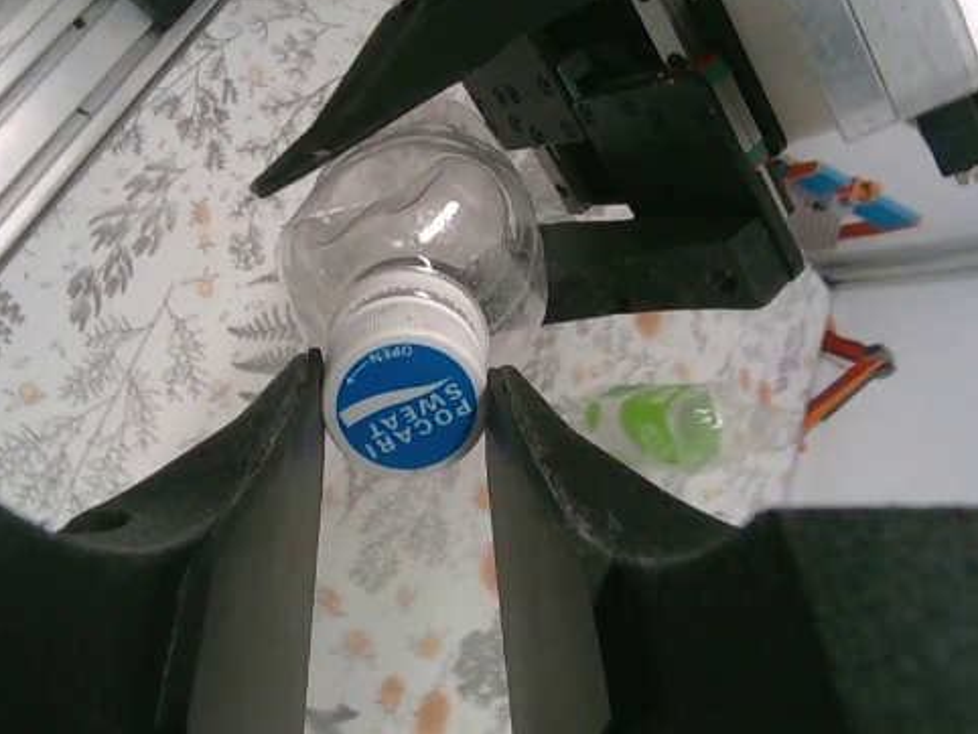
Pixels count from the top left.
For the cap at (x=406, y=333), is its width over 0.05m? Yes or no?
No
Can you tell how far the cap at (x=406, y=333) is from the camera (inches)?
5.3in or so.
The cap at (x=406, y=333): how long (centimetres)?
Estimated 3.8cm.
